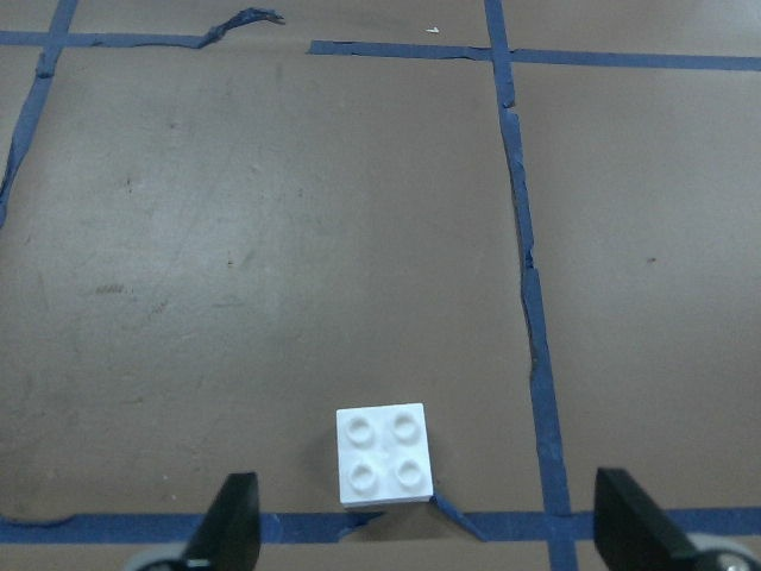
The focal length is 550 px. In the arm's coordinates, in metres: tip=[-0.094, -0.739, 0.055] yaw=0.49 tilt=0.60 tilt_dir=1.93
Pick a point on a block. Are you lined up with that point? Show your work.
Block: pixel (384, 460)
Where the gripper would land, going straight down: (412, 497)
Gap right in the picture ≈ -0.009 m
Gap up in the picture ≈ 0.011 m
Picture right, in the arm's axes = (cos(yaw), sin(yaw)) = (cos(0.49), sin(0.49)) = (0.882, 0.471)
Picture up, in the arm's axes = (-sin(yaw), cos(yaw)) = (-0.471, 0.882)
Move = gap right × picture right + gap up × picture up = -0.009 × (0.882, 0.471) + 0.011 × (-0.471, 0.882) = (-0.013, 0.005) m
Goal = tip + move = (-0.094, -0.739) + (-0.013, 0.005) = (-0.107, -0.734) m
Distance to move = √((-0.013)² + 0.005²) = 0.014 m
Lined up (within 0.02 m)? 0.014 < 0.02, so yes
